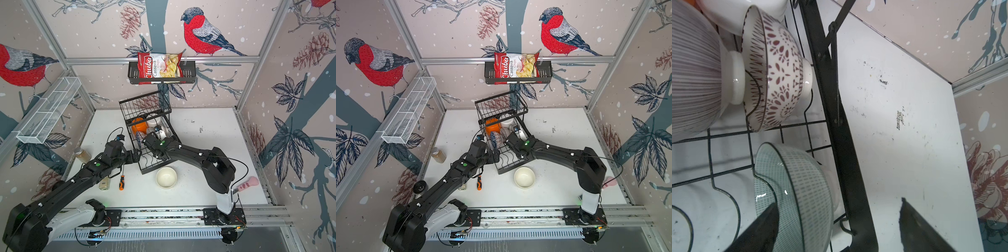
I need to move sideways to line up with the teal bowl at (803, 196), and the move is 2.4 cm left.
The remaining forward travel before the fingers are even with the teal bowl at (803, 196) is 0.9 cm.
